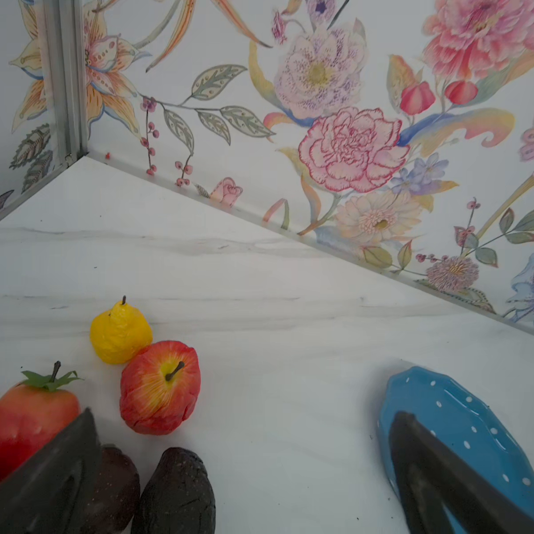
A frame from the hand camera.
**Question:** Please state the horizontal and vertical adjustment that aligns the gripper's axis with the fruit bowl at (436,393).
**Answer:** Right 24.4 centimeters and down 22.6 centimeters.

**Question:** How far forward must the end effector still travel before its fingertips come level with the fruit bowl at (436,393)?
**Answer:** 20.6 centimeters.

